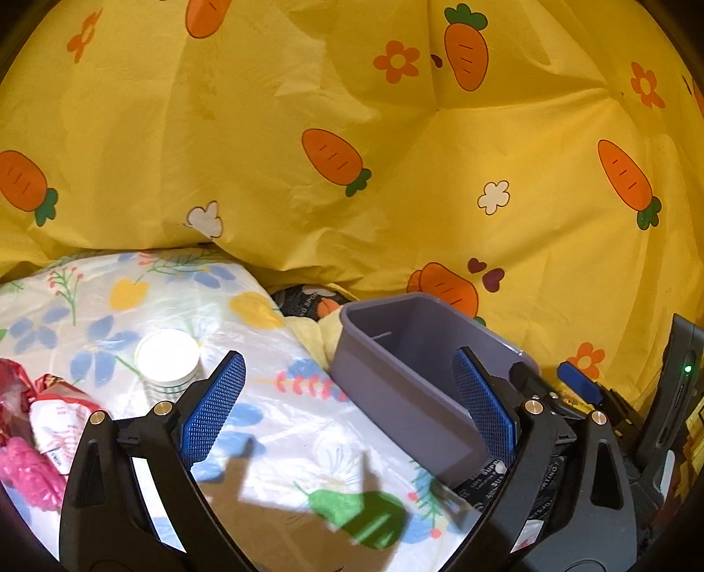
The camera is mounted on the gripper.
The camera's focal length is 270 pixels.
Estimate the distance from the camera to the bin at (383, 387). ~0.236 m
distance from camera to the white paper cup at (167, 361)? ~0.151 m
how far away is the flowered sheet at (286, 440) from the camera in this shot ~0.203 m
Can you tell how far the yellow cloth at (352, 110) is from the camera? ~0.400 m
Camera-to-surface at (307, 87) range? ~0.349 m
